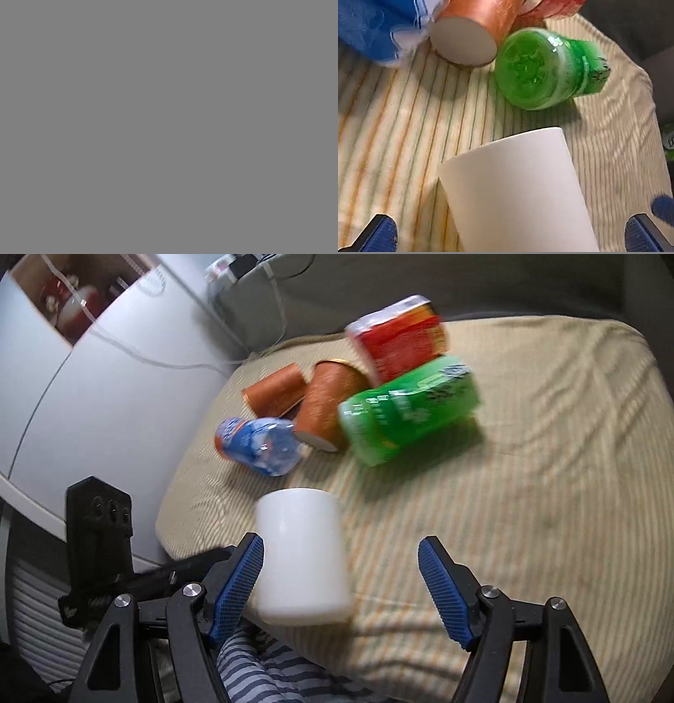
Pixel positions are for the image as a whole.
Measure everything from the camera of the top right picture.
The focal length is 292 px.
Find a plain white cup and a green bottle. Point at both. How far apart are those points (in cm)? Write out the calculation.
Plain white cup: at (520, 227), depth ≈ 12.3 cm
Green bottle: at (546, 68), depth ≈ 20.8 cm
Offset across the image ≈ 9.1 cm
Depth offset = 20.8 − 12.3 = 8.5 cm
Distance = √(offset across the image² + depth offset²) = √(9.1² + 8.5²) = 12.5 cm
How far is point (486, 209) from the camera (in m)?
0.127
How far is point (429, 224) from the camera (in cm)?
15.6
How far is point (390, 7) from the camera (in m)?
0.127
